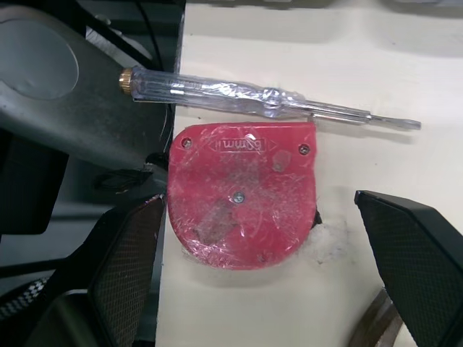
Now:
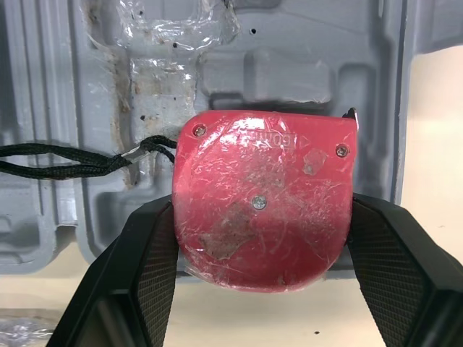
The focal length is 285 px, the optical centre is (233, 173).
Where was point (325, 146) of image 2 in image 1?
moved
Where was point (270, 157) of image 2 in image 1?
moved
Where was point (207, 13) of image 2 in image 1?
out of view
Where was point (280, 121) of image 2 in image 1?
moved
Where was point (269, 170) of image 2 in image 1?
moved
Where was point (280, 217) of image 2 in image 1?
moved
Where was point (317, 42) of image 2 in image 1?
out of view
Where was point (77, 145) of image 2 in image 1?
out of view
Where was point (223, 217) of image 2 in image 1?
moved
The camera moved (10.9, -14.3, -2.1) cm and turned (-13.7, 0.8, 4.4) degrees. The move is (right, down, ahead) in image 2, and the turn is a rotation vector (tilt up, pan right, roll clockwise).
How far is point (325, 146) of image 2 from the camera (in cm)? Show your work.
Match in image 1: it moved, so can't triangulate
Estimated depth: about 8.8 cm
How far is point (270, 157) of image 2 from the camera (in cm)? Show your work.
Match in image 1: it moved, so can't triangulate
Estimated depth: about 8.8 cm
